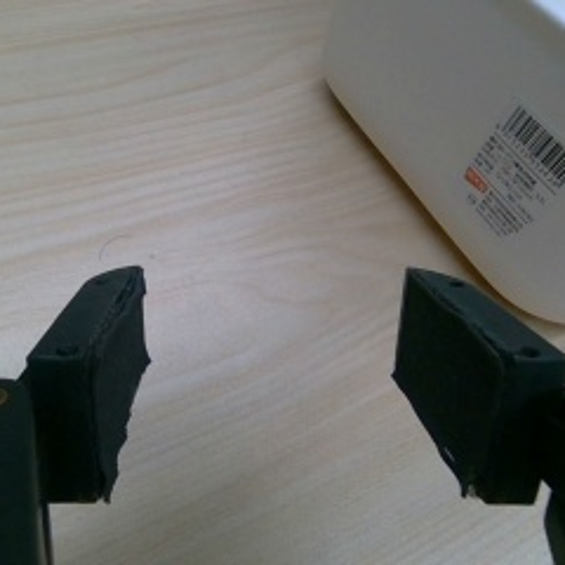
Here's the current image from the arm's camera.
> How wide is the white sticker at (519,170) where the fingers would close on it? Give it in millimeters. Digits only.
33
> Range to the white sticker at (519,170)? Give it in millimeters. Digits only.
149
